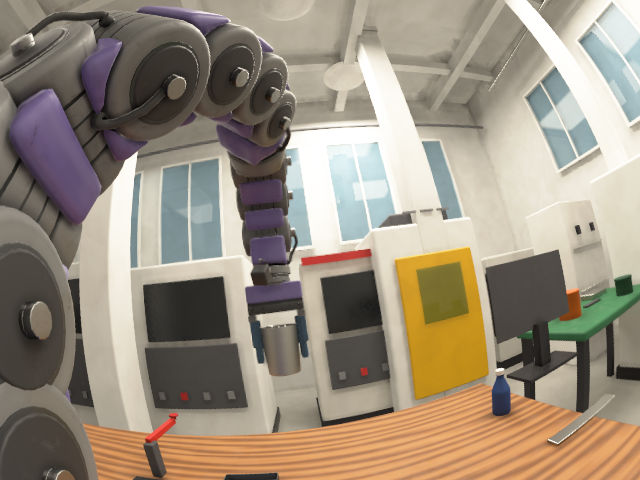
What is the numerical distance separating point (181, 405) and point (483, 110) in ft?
23.653

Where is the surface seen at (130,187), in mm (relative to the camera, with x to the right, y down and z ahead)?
(-1813, -502, 2306)

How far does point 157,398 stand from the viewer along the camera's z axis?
2.130 meters

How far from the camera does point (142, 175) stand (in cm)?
462.0

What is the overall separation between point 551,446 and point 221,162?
17.539ft

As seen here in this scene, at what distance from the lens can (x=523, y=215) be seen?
180.98 inches

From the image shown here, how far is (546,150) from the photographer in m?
3.709

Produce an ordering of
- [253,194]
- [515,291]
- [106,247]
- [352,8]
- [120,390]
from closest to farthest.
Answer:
1. [253,194]
2. [515,291]
3. [120,390]
4. [106,247]
5. [352,8]

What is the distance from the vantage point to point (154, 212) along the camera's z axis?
180.19 inches

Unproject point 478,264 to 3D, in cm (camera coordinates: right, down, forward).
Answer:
(168.6, 26.1, 273.2)

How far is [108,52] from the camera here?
3.91 inches

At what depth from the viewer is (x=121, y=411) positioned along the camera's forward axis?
158.1cm

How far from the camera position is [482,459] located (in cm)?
52.4

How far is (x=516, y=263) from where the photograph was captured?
1.099 m

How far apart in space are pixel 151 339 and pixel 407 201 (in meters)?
2.927

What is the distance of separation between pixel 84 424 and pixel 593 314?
295.0cm

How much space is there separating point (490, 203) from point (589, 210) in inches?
109.22

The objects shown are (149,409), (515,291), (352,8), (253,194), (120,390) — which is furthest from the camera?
(352,8)

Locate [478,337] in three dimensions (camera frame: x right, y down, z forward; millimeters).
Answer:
(1610, 990, 2499)

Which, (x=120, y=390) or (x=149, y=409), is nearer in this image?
(x=120, y=390)

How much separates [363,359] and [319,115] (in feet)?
14.757

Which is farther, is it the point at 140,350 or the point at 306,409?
the point at 306,409

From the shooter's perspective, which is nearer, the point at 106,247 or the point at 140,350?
the point at 106,247
